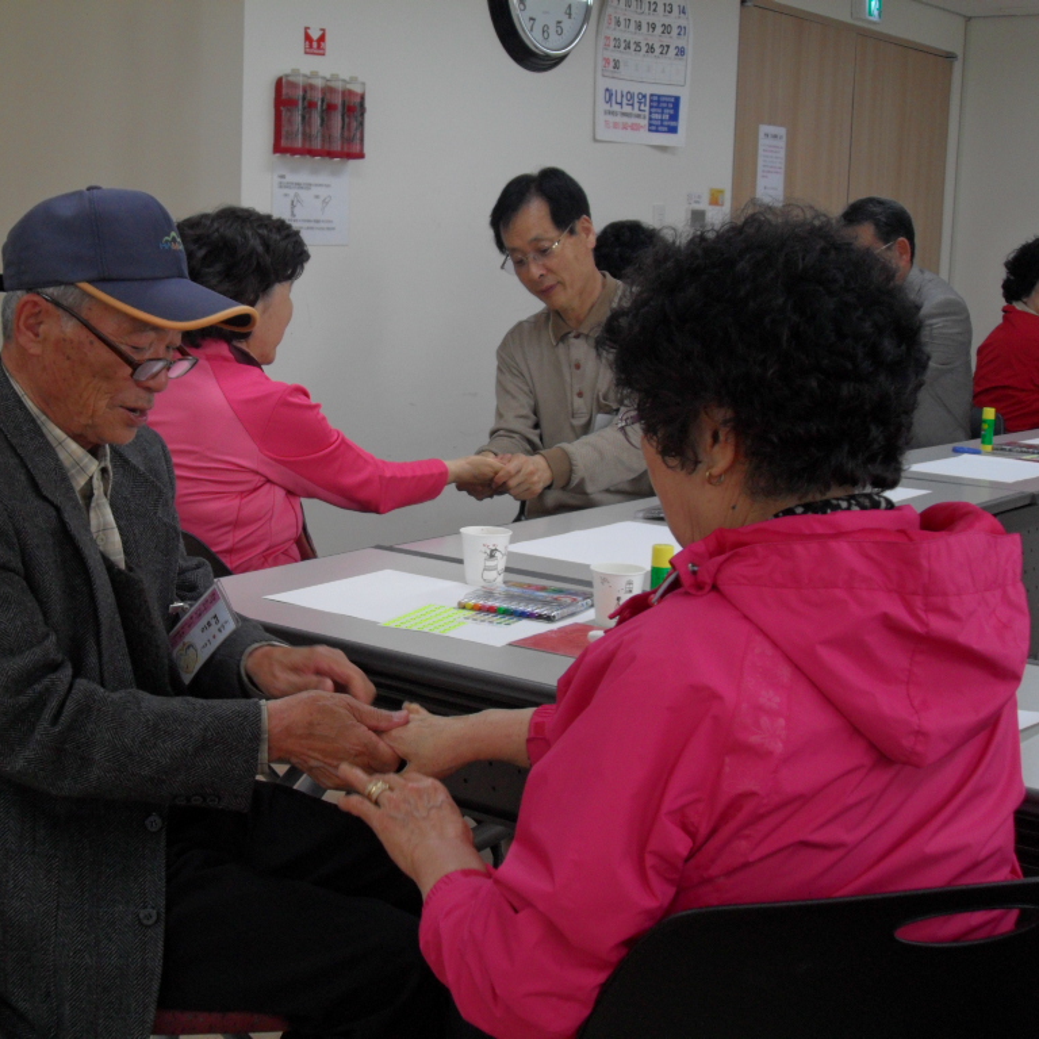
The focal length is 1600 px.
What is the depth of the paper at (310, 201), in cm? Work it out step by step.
Opposite edges: (309, 157), (309, 245)
True size ≈ 24.9 cm
Size in pixels = 245 - 157 = 88 px
Distance = focal length × true size / size in pixels = 1600 × 24.9 / 88 = 452.7 cm
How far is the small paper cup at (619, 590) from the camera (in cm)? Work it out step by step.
Opposite edges: (611, 563), (611, 627)
True size ≈ 8.1 cm
Size in pixels = 627 - 563 = 64 px
Distance = focal length × true size / size in pixels = 1600 × 8.1 / 64 = 202.5 cm
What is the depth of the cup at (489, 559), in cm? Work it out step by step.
Opposite edges: (485, 526), (485, 584)
True size ≈ 8.4 cm
Size in pixels = 584 - 526 = 58 px
Distance = focal length × true size / size in pixels = 1600 × 8.4 / 58 = 231.7 cm
